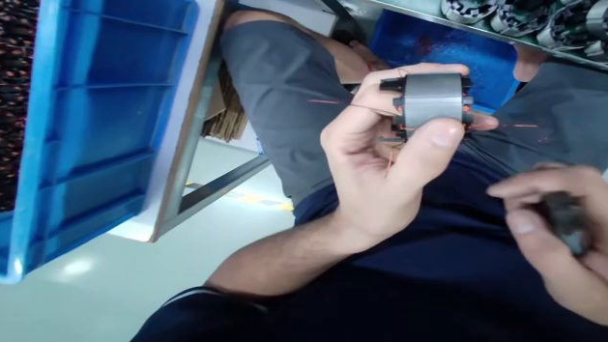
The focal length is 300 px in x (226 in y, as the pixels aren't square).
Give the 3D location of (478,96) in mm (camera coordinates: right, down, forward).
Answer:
(584, -328, 889)

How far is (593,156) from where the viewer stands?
308 millimetres

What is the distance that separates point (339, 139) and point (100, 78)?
0.344 m

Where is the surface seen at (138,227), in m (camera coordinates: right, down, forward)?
(-0.267, 0.119, 0.660)

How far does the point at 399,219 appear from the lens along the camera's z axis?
0.562 ft

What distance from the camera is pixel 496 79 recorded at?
848mm

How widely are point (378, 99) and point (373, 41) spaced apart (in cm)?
79.4

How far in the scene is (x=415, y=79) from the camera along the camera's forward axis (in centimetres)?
12.7

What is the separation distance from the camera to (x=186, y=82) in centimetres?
48.0

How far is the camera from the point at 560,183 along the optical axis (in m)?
0.125

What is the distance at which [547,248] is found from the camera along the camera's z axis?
0.458 ft

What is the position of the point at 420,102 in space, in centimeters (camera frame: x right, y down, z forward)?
(5.1, -4.0, 12.4)

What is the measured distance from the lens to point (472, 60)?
0.854 metres

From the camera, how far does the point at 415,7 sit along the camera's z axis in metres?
0.252

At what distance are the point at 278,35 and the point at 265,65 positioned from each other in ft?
0.189
